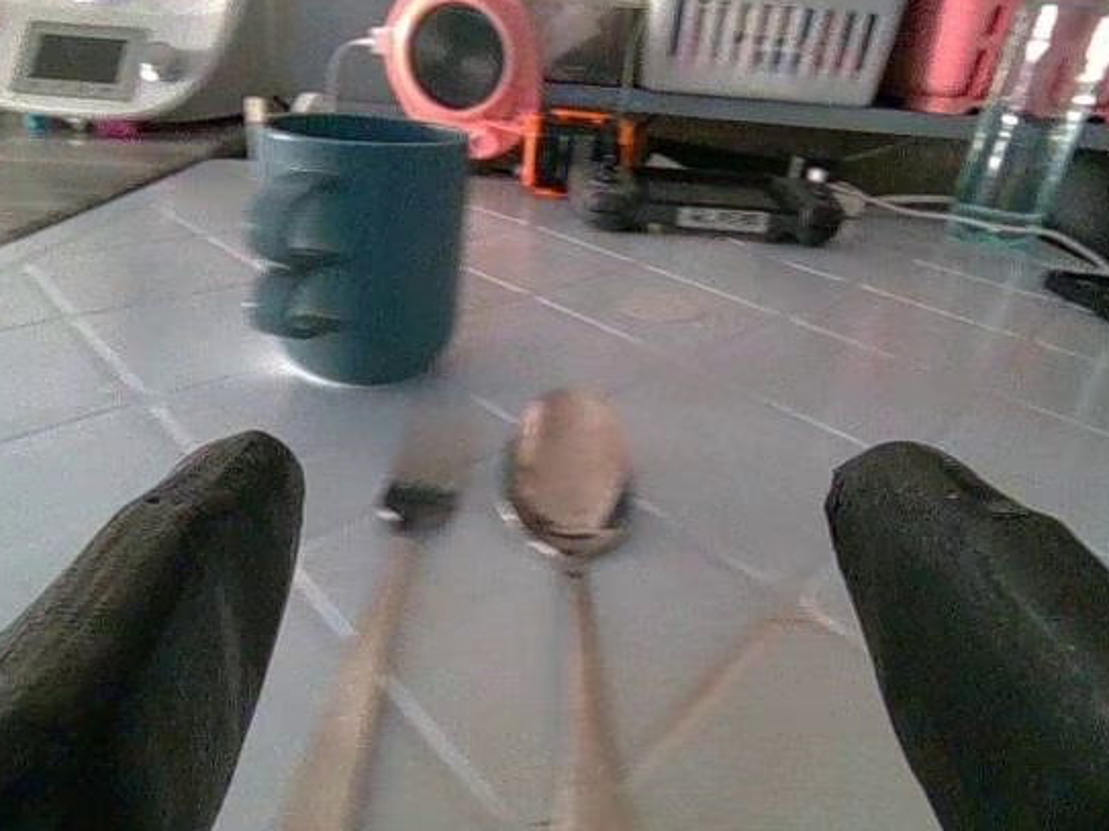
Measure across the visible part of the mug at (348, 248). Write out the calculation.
Actual size ≈ 7.3 cm
Edge pixels: (247, 239), (461, 258)
Apparent size = √((461 − 247)² + (258 − 239)²) = 215 px
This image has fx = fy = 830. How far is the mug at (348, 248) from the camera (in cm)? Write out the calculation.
Distance from the camera = focal length × actual size / apparent size = 830 × 7.3 / 215 = 28.2 cm
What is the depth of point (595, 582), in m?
0.212
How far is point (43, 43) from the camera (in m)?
0.801
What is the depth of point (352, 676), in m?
0.175
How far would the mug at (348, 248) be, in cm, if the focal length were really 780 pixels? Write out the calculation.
Distance from the camera = focal length × actual size / apparent size = 780 × 7.3 / 215 = 26.5 cm
